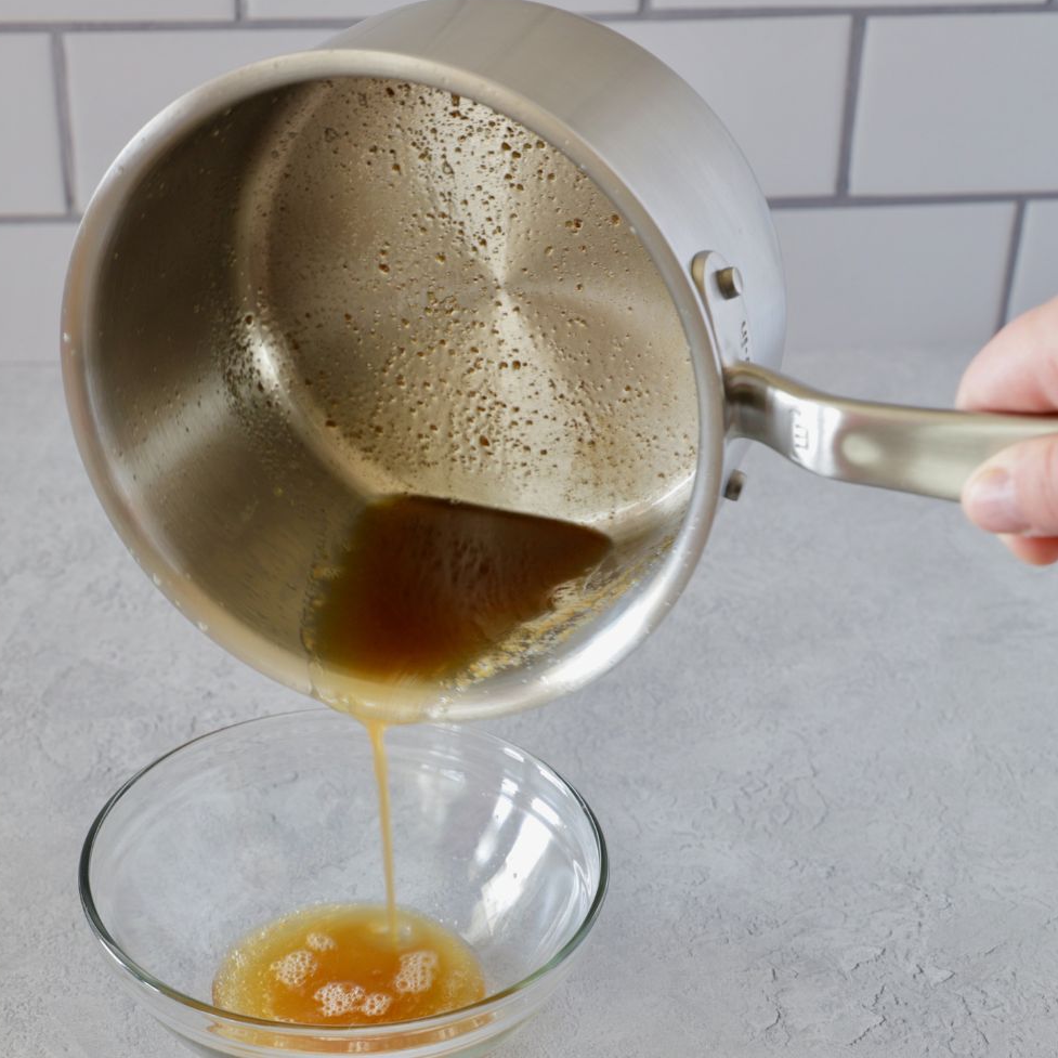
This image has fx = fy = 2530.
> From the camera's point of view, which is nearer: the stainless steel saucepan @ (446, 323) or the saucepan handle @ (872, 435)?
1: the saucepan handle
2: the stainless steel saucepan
1
